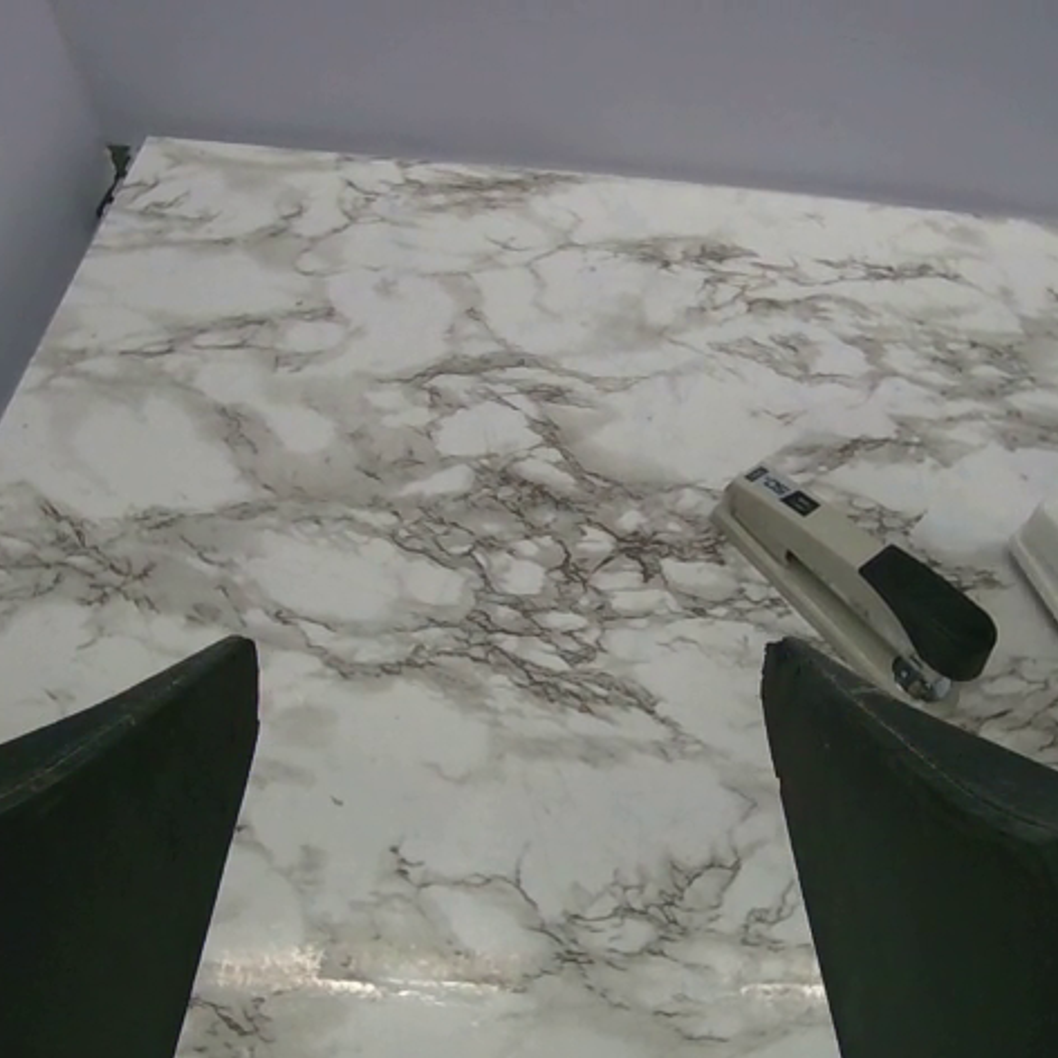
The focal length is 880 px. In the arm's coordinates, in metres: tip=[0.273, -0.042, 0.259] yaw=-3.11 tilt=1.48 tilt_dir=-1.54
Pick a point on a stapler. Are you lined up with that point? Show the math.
Stapler: pixel (888, 615)
Going straight down, the gripper lands at: (485, 944)
Gap right in the picture ≈ 0.177 m
Gap up in the picture ≈ 0.133 m
Picture right, in the arm's axes = (cos(yaw), sin(yaw)) = (cos(-3.11), sin(-3.11)) = (-1.000, -0.032)
Picture up, in the arm's axes = (-sin(yaw), cos(yaw)) = (0.032, -1.000)
Move = gap right × picture right + gap up × picture up = 0.177 × (-1.000, -0.032) + 0.133 × (0.032, -1.000) = (-0.173, -0.139) m
Goal = tip + move = (0.273, -0.042) + (-0.173, -0.139) = (0.100, -0.181) m
Distance to move = √((-0.173)² + (-0.139)²) = 0.222 m
Lined up (within 0.02 m)? 0.222 ≥ 0.02, so no
